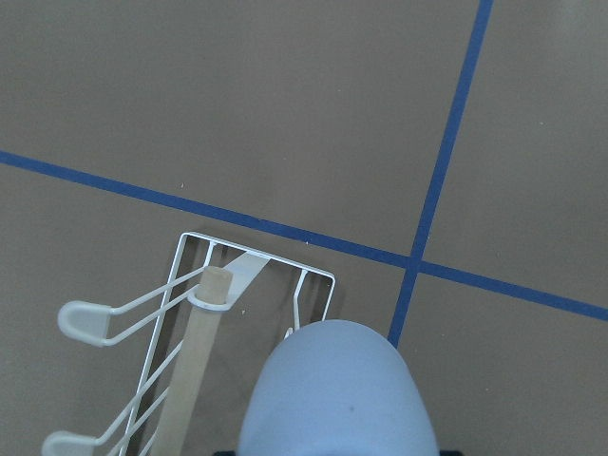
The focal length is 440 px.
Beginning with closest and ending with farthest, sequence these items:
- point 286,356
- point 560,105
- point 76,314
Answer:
1. point 286,356
2. point 76,314
3. point 560,105

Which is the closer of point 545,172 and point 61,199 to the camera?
point 545,172

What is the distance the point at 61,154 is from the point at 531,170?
391mm

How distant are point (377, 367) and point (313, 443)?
4.0cm

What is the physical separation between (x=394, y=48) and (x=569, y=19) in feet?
0.452

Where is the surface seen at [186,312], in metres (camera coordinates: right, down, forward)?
(-0.100, 0.070, 0.377)

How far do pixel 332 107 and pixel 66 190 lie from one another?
0.774 ft

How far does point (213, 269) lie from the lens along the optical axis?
0.654ft

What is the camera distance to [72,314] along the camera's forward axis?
0.714 ft

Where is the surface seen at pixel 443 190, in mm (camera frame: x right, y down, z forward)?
(113, -32, 359)

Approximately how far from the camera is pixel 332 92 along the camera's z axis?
1.178ft

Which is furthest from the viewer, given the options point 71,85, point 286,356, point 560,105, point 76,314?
point 71,85

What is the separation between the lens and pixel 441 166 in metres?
0.358

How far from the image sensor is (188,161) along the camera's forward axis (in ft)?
1.212

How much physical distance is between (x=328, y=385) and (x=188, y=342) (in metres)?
0.089

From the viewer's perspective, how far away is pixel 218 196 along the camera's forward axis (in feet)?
1.214

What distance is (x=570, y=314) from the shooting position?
0.359m

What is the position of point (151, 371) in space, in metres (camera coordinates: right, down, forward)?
(-0.132, 0.123, 0.382)

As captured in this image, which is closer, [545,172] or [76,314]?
[76,314]

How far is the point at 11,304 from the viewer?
1.269 feet

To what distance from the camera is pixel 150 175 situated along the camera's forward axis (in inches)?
14.65

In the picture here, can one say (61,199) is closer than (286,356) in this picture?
No

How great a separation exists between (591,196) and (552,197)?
31 mm
